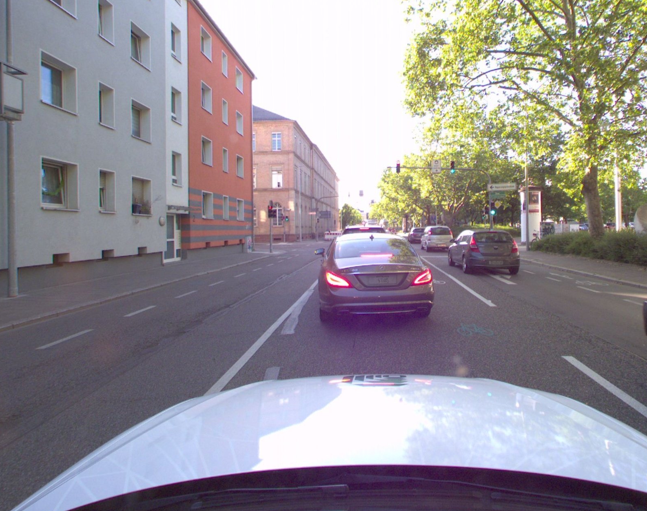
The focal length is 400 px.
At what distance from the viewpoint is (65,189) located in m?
12.2

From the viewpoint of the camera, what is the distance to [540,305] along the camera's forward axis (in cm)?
730

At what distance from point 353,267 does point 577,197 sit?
60.1 feet

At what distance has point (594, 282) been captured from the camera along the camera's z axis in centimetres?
1016

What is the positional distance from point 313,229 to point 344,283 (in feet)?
170

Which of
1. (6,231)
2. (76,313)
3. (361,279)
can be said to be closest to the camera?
(361,279)

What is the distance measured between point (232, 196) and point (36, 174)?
545 inches

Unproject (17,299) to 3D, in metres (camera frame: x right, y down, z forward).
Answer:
(-6.77, 0.92, 9.90)

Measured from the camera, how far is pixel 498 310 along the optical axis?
22.8 feet

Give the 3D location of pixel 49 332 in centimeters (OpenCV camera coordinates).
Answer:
(-437, 120, 711)

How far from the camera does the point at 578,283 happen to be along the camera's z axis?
32.8ft

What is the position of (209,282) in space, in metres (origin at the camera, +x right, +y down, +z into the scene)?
(-3.40, 0.77, 12.75)

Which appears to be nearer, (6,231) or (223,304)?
(223,304)

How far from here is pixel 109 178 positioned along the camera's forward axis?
543 inches

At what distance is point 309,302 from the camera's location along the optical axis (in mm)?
8386

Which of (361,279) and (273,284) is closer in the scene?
(361,279)

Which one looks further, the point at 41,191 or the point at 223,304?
the point at 41,191

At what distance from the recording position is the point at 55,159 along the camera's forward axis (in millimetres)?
11353

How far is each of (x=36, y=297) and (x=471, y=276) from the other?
1121 cm

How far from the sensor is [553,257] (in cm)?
1661

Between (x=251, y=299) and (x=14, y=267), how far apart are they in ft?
18.2

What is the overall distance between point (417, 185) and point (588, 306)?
4995 cm

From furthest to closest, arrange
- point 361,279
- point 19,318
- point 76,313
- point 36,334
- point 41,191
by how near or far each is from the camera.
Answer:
point 41,191
point 76,313
point 19,318
point 36,334
point 361,279
